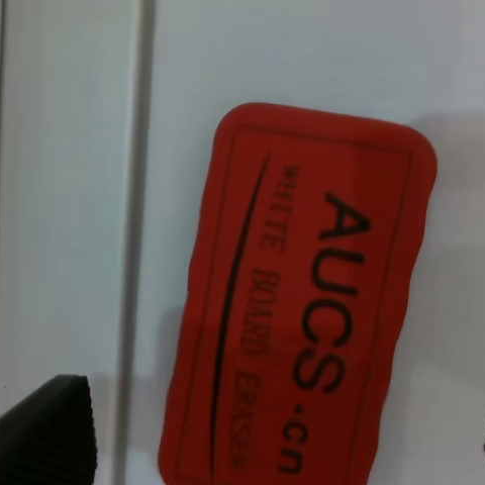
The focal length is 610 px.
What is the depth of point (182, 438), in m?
0.154
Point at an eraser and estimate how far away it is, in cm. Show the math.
Pixel: (300, 304)
Opposite edges: (188, 286), (402, 326)
Size in pixels = √((402 − 188)² + (326 − 286)²) = 218 px
True size ≈ 5.2 cm
Distance from the camera = focal length × true size ÷ size in pixels = 610 × 5.2 ÷ 218 = 14.6 cm
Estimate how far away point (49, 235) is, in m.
0.170
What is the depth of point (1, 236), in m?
0.172
